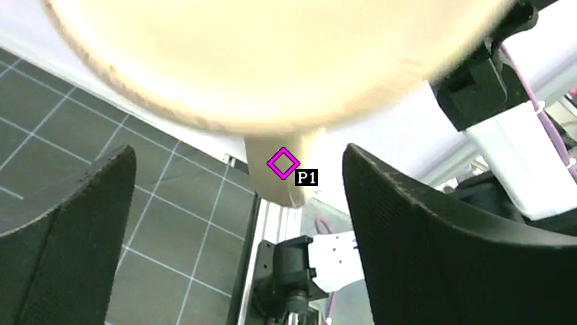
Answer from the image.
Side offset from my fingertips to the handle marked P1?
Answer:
1.3 centimeters right
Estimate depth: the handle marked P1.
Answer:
about 11.4 centimeters
